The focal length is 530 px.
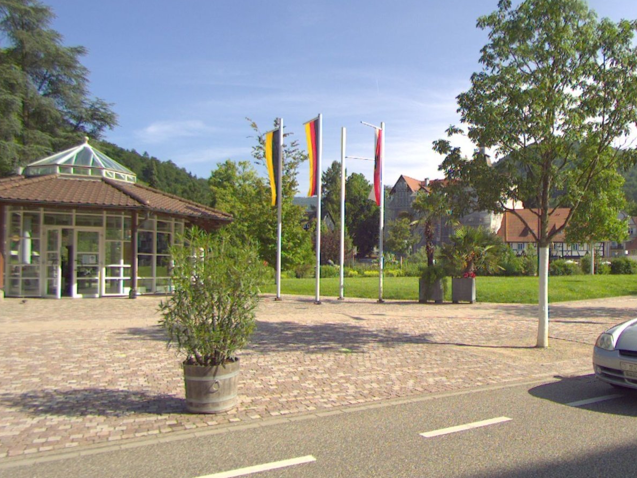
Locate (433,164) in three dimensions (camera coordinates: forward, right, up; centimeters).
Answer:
(1120, 251, 156)

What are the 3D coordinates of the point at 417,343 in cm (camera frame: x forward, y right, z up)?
(977, 189, -190)

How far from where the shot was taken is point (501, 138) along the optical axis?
10.2 metres

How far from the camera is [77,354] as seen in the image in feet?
28.5

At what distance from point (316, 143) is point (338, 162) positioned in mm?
2204

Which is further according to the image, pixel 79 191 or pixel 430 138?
pixel 79 191

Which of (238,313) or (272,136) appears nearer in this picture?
(238,313)

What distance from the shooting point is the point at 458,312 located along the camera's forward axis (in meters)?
14.5

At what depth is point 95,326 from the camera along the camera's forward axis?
11766mm

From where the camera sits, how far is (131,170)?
2504 centimetres

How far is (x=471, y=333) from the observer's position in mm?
10911

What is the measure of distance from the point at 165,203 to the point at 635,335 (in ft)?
60.3

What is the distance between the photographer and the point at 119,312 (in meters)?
14.4

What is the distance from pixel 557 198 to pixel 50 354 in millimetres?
8970

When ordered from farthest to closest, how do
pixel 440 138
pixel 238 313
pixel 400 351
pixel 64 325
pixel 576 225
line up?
pixel 576 225
pixel 64 325
pixel 440 138
pixel 400 351
pixel 238 313

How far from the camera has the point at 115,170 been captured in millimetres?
24456

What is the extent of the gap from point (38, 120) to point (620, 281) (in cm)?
3816

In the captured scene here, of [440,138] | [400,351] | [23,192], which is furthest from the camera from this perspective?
[23,192]

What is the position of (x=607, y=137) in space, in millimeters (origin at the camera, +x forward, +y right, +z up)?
(8741, 5097, 1726)

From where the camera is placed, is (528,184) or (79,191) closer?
(528,184)

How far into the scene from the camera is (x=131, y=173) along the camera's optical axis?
25089mm

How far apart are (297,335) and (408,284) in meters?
13.9

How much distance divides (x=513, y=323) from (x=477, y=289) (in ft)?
31.0
